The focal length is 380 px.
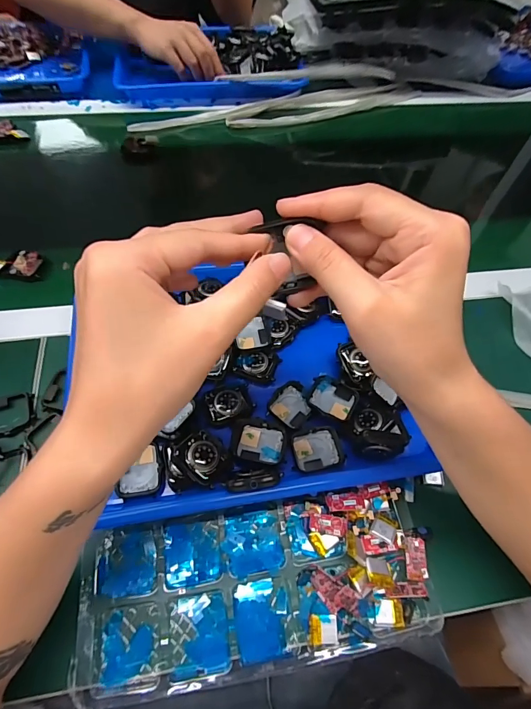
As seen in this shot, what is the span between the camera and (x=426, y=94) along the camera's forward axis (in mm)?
700

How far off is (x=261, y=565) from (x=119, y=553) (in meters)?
0.114

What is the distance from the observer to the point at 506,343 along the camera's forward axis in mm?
432

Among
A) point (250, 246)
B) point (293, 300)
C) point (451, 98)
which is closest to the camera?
point (250, 246)

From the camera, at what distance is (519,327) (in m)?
0.422

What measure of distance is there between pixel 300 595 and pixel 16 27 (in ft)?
3.406

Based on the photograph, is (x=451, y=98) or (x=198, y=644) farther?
(x=451, y=98)

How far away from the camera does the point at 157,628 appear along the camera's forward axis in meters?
0.278

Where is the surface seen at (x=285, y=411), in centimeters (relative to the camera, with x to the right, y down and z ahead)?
(1.9, 5.2, 34.7)

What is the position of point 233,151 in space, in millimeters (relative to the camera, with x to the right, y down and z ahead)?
(-87, -557, 1046)

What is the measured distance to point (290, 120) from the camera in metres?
0.640

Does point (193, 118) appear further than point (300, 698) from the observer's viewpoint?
Yes

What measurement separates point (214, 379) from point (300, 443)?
0.320ft

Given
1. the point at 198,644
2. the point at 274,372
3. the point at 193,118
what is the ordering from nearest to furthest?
the point at 198,644 → the point at 274,372 → the point at 193,118

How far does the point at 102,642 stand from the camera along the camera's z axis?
0.899 ft

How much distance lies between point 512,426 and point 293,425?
17.7 centimetres

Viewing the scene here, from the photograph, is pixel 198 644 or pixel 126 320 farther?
pixel 198 644

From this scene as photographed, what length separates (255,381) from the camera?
1.182 ft

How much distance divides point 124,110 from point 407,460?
0.680 metres

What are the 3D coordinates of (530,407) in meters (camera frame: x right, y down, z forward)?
(0.277, 0.055, 0.399)

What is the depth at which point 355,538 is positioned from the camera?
302 mm

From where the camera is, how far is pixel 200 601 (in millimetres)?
289

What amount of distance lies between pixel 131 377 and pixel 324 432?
8.92 inches
